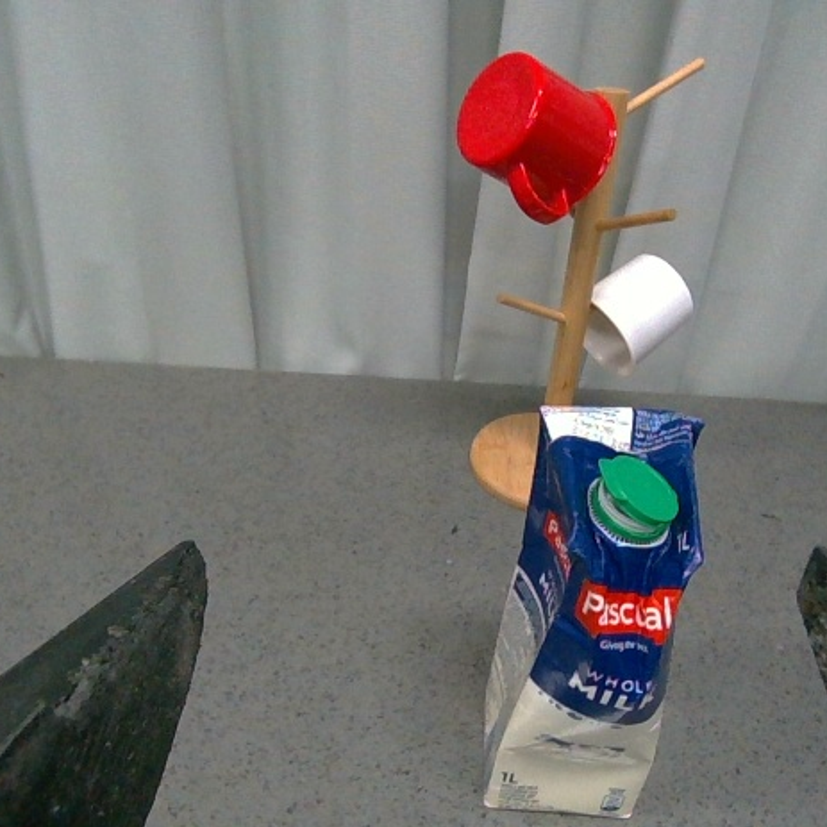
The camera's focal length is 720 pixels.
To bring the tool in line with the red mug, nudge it right.
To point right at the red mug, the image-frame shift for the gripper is up.
